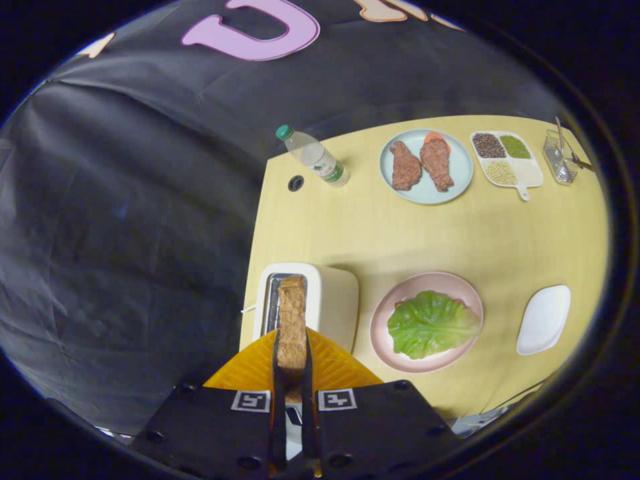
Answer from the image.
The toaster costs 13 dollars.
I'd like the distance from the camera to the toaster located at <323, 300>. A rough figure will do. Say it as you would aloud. Twenty-nine centimetres.
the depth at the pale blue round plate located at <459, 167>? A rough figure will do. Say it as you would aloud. Thirty-seven centimetres.
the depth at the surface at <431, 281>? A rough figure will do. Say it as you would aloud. Thirty-five centimetres.
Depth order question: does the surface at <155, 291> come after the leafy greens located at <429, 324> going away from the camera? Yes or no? Yes.
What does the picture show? A gripper holds a slice of bread by a toaster on a table set with plates of food, a bottle and a divided dish.
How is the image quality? Fairly clear, with fisheye distortion and dark edges.
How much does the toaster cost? 13 dollars.
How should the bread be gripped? Gently, so it isn't crushed.
